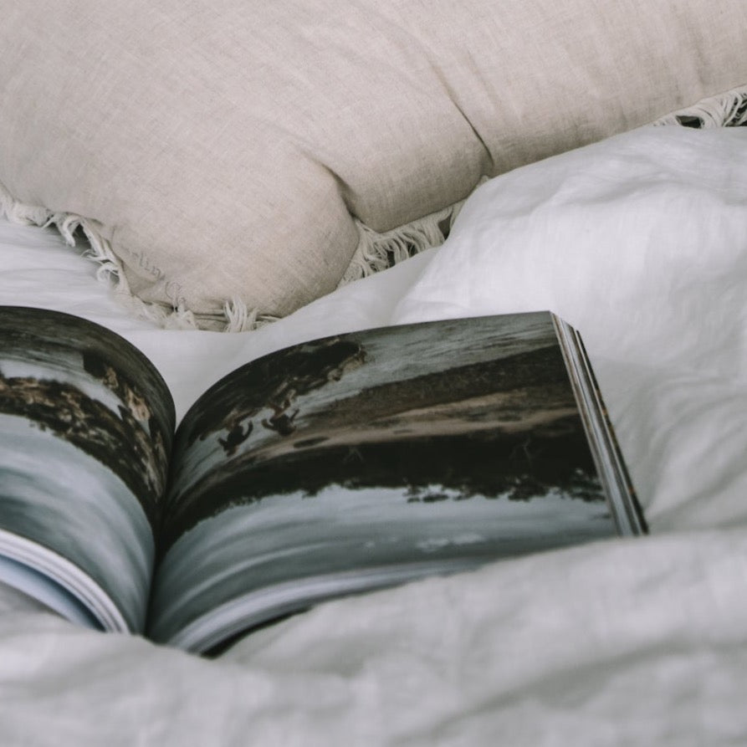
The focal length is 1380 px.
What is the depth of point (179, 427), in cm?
73.7
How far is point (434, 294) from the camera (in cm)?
79.2
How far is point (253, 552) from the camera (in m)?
0.598
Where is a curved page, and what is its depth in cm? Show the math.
Location: (370, 470)
Edges: (166, 540), (575, 400)
Size in the image = sqrt((575 - 166)**2 + (540 - 400)**2) = 432 px
Actual size ~ 19.5 cm
Distance = focal length * actual size / size in the image = 1380 * 19.5 / 432 = 62.3 cm
